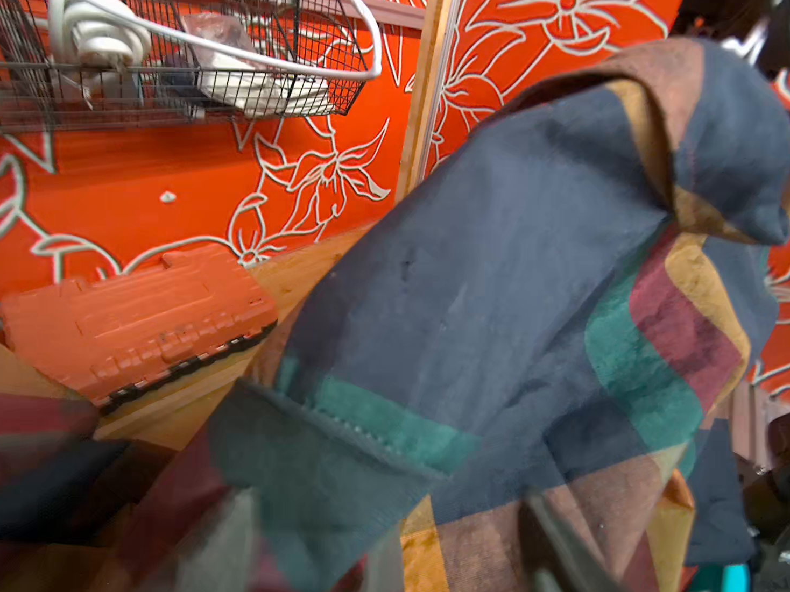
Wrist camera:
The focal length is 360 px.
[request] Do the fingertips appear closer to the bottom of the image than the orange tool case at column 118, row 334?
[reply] yes
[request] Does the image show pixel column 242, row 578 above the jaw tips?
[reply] no
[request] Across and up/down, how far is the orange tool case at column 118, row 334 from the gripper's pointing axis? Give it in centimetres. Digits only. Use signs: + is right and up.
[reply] (-31.1, -13.5)
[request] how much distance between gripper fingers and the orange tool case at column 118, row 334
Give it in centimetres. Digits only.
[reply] 44.8
